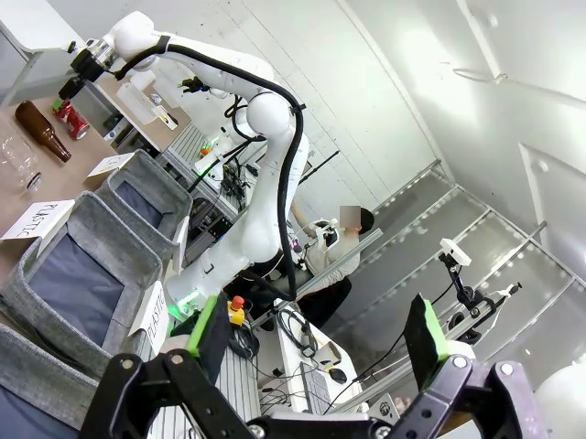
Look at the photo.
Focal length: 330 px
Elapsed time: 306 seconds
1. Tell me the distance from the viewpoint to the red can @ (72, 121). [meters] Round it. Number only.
0.7
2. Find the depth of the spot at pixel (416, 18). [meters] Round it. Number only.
2.3
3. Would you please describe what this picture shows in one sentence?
A tilted view of a robotics workspace shows a white robot arm beside grey fabric bins with paper labels, a table with bottles and a red can, and a person sitting in the background.
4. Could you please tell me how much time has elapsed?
306 seconds
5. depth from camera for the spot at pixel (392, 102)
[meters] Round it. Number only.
3.8
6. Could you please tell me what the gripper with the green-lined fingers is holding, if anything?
The gripper is open and isn't holding anything.
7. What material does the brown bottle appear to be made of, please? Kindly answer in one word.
Glass
